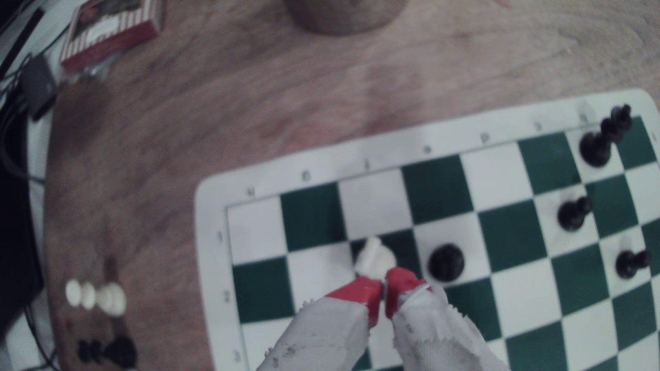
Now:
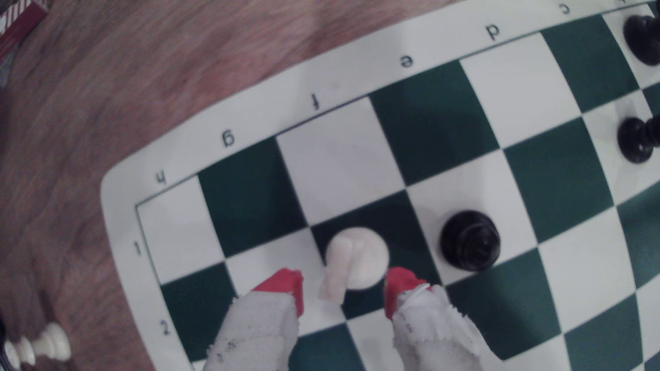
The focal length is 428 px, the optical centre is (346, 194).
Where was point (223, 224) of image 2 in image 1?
[291, 230]
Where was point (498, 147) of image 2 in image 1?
[473, 210]
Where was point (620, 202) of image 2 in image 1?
[553, 255]
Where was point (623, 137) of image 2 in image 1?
[561, 214]
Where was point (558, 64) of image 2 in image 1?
[524, 163]
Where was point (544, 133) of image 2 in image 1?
[505, 206]
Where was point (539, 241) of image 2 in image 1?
[492, 272]
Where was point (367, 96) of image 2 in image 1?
[399, 167]
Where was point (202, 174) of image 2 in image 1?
[283, 196]
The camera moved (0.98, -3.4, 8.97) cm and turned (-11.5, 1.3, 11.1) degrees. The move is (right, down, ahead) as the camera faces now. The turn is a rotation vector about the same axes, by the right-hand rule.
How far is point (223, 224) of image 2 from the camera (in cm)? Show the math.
Match in image 1: (291, 230)
Lens distortion: small
Without the rotation = (291, 230) rotated by (11.5, -1.3, -11.1) degrees = (281, 155)
Shift in y = 155 - 224 = -69 px
Pixels from centre = 155 - 194 = -39 px
Depth = (focal length · move down - pixels from centre · move ahead) / shift = (428 · (-3.4) - (-39) · 8.97) / (-69) = (-1455.2 - (-349.83)) / (-69) = -1105.37 / (-69) = 16.0 cm
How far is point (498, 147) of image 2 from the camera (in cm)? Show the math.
Match in image 1: (473, 210)
Lens distortion: too large to triangulate
Estimated depth ≈ 14.2 cm
